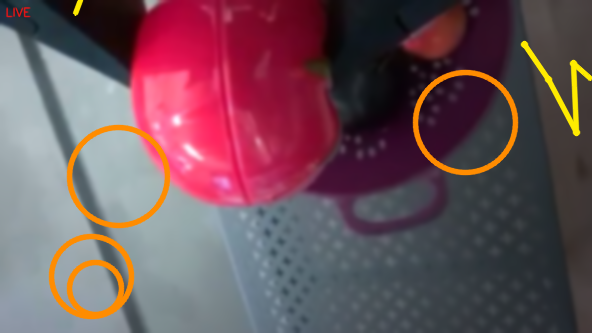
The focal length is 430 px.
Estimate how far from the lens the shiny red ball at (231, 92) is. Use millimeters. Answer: 79 mm.
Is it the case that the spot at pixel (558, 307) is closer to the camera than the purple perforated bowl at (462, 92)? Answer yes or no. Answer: No.
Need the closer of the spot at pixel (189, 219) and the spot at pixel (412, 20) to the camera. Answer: The spot at pixel (412, 20).
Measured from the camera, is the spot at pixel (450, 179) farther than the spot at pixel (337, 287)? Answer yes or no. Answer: No.
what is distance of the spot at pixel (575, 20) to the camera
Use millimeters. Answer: 340 mm.
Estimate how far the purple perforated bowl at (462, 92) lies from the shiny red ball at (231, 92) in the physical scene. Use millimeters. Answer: 146 mm.
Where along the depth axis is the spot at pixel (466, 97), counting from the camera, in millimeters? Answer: 193 mm.
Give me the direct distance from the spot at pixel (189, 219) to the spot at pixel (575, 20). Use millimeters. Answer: 1356 mm.
